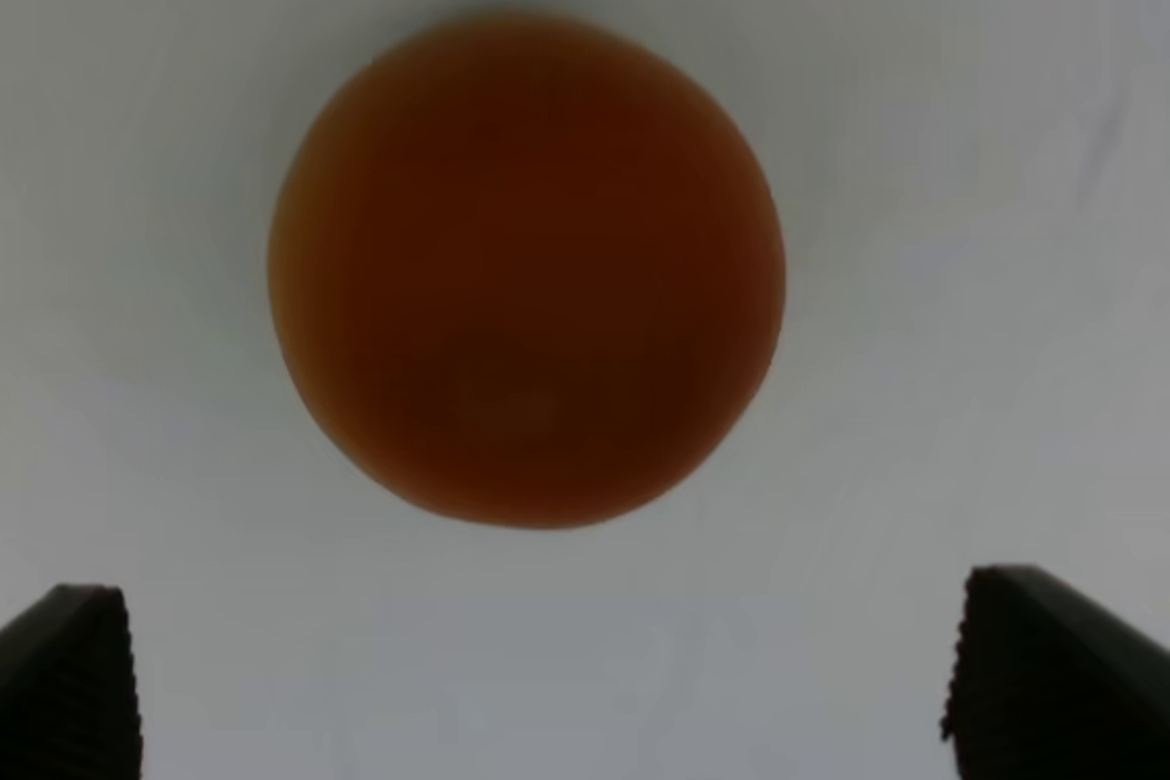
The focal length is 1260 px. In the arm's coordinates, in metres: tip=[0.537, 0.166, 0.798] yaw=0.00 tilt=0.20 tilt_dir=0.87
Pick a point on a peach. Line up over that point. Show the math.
Peach: at (526, 269)
Spot straight below the gripper: (513, 498)
Gap right in the image ≈ 0.001 m
Gap up in the image ≈ 0.029 m
Image right, in the arm's axes = (cos(yaw), sin(yaw)) = (cos(0.00), sin(0.00)) = (1.000, 0.000)
Image up, in the arm's axes = (-sin(yaw), cos(yaw)) = (0.000, 1.000)
Move = gap right × image right + gap up × image up = 0.001 × (1.000, 0.000) + 0.029 × (0.000, 1.000) = (0.001, 0.029) m
Goal = tip + move = (0.537, 0.166) + (0.001, 0.029) = (0.538, 0.195) m
Distance to move = √(0.001² + 0.029²) = 0.029 m
Lined up already (within 0.02 m)? 0.029 ≥ 0.02, so no
